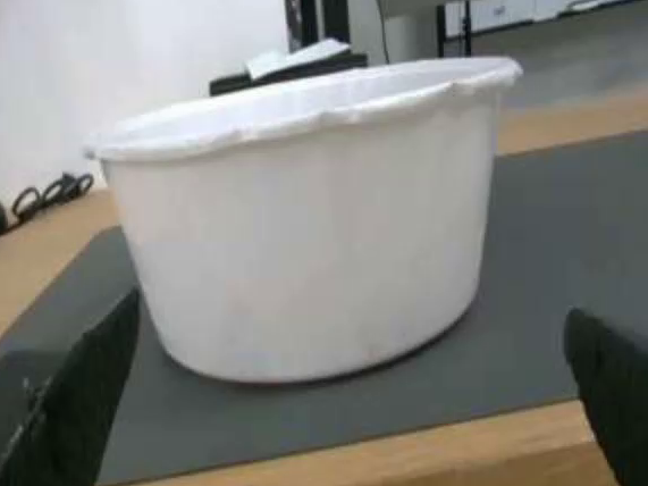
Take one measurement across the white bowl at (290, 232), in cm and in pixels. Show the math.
True span ≈ 17.4 cm
Opposite edges: (135, 264), (488, 193)
Apparent span = sqrt((488 - 135)^2 + (264 - 193)^2) = 360 px
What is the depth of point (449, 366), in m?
0.259
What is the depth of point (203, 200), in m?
0.225
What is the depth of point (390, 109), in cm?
20.9
